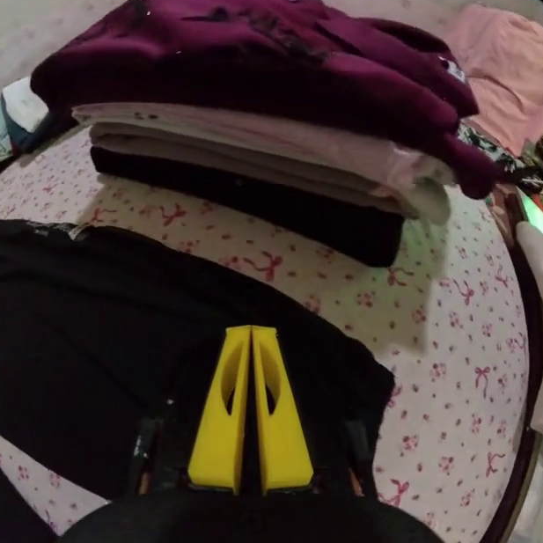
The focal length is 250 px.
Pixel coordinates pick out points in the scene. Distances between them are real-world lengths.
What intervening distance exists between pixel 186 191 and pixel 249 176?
0.08 metres

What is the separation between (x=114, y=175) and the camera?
251 millimetres

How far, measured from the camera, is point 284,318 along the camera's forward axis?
0.16 metres

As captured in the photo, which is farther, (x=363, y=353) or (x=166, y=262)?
(x=166, y=262)

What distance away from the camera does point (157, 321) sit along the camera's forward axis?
16.3 cm

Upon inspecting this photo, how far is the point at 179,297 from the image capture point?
171 mm

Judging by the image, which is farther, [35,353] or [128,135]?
[128,135]

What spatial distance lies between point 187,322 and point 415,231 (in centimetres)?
23.6

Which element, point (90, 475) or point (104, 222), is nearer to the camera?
point (90, 475)

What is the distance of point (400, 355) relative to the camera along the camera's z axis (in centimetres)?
17.1

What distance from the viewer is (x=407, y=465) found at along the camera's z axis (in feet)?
0.42

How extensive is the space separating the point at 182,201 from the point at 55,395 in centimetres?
21.0

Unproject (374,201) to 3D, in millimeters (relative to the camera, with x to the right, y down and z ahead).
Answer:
(71, -51, 164)

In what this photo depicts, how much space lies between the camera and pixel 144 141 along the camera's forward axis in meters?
0.20

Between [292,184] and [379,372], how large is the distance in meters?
0.14

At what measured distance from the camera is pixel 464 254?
9.14 inches

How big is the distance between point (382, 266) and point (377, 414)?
0.12 metres

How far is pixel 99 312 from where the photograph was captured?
161 millimetres

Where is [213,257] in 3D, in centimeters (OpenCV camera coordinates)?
(-4.8, -1.3, 20.2)

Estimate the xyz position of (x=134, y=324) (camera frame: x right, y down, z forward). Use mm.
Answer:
(-100, 35, 160)

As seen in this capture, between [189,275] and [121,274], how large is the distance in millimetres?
61
